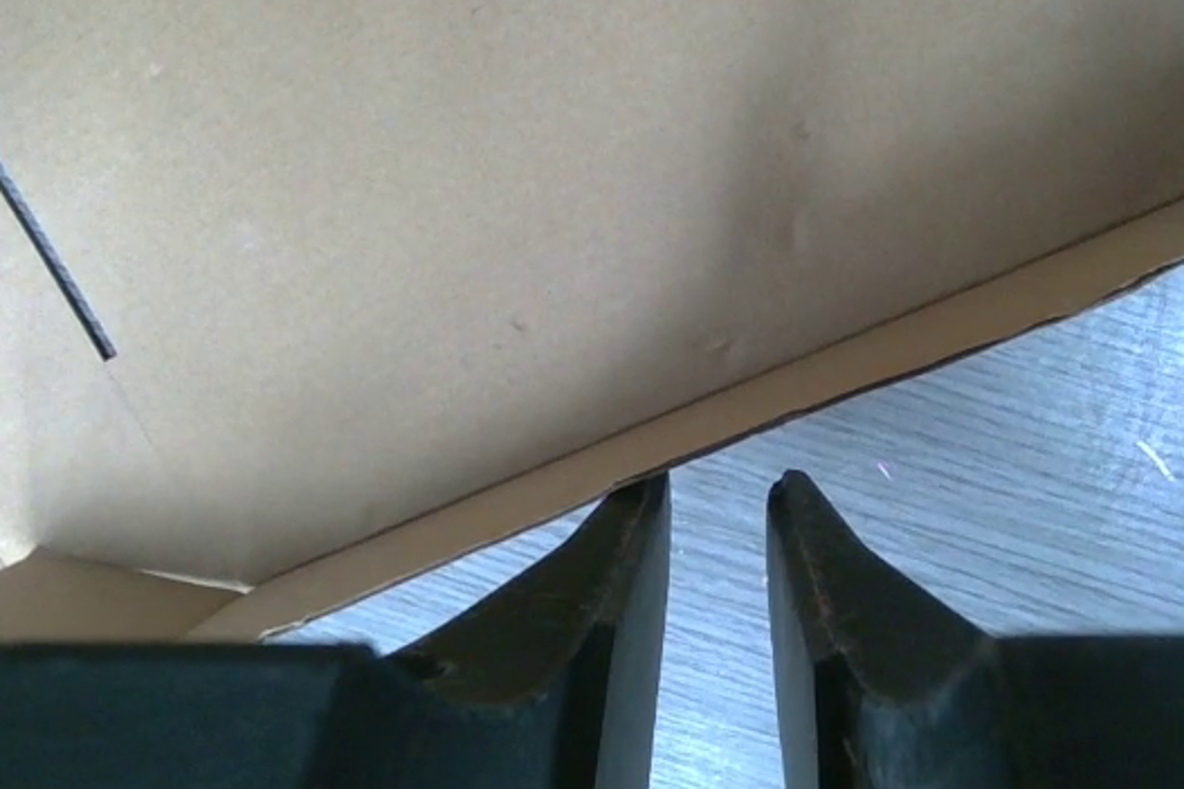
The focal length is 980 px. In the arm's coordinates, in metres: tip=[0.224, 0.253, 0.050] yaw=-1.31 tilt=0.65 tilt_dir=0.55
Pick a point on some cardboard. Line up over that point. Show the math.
Cardboard: at (549, 147)
Spot straight below the gripper: (750, 431)
Gap right in the image ≈ -0.039 m
Gap up in the image ≈ 0.051 m
Image right, in the arm's axes = (cos(yaw), sin(yaw)) = (cos(-1.31), sin(-1.31)) = (0.258, -0.966)
Image up, in the arm's axes = (-sin(yaw), cos(yaw)) = (0.966, 0.258)
Move = gap right * image right + gap up * image up = -0.039 * (0.258, -0.966) + 0.051 * (0.966, 0.258) = (0.039, 0.051) m
Target = tip + move = (0.224, 0.253) + (0.039, 0.051) = (0.263, 0.304) m
Length of the move = sqrt(0.039^2 + 0.051^2) = 0.064 m
Lined up before the move (within 0.02 m)? 0.064 >= 0.02, so no
